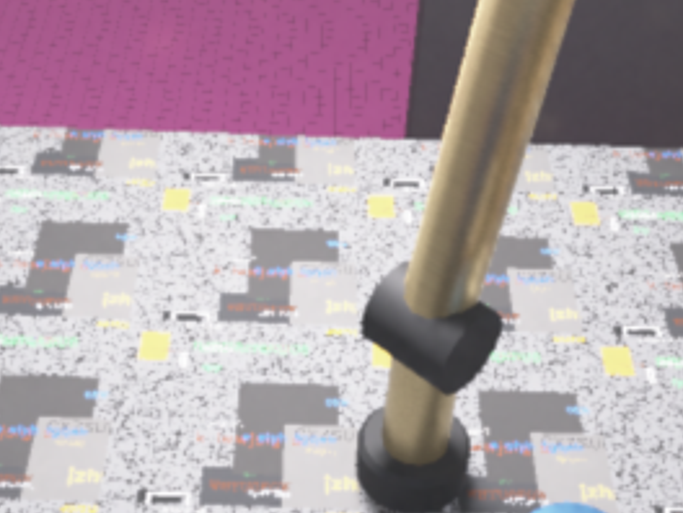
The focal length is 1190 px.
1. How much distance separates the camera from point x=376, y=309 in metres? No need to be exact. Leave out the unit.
0.67
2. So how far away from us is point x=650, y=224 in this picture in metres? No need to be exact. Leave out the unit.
0.98
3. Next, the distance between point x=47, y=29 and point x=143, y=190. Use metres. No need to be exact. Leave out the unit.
1.60
